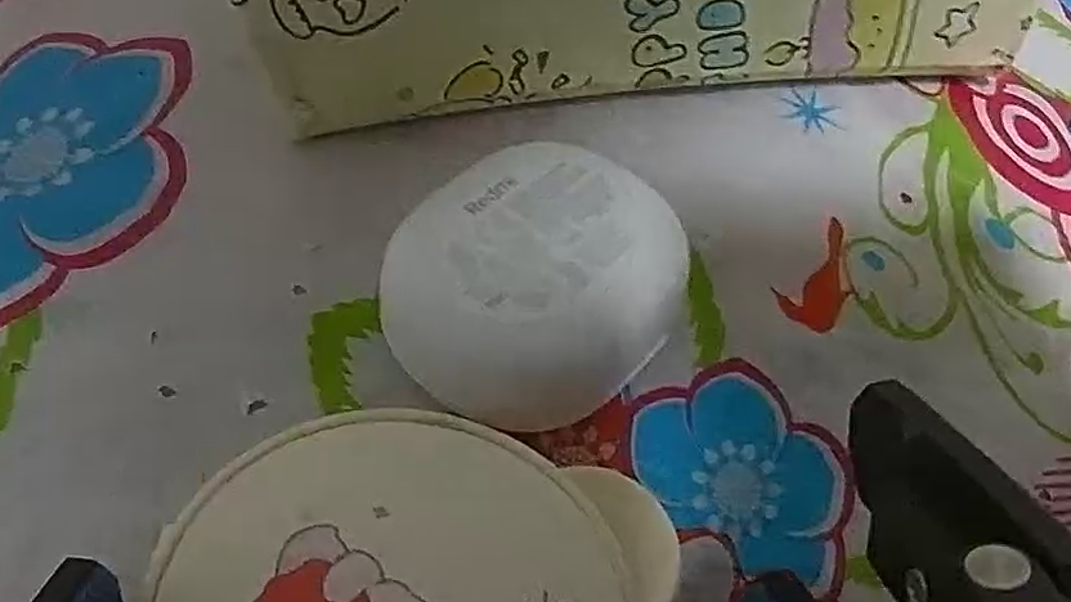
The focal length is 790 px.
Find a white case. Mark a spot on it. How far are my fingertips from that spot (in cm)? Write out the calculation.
Where the fingertips would meet: pixel (419, 554), depth ≈ 13.1 cm
White case: pixel (533, 272), depth ≈ 12.3 cm
Forward = object depth − fingertip depth = 12.3 − 13.1 = -0.8 cm
Right of the fingertips ≈ 1.8 cm
Down from the fingertips ≈ -4.7 cm
Distance = √(forward² + right² + down²) = √((-0.8)² + 1.8² + (-4.7)²) = 5.1 cm
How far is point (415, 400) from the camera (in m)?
0.133
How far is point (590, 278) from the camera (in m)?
0.122
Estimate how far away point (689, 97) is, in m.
0.167
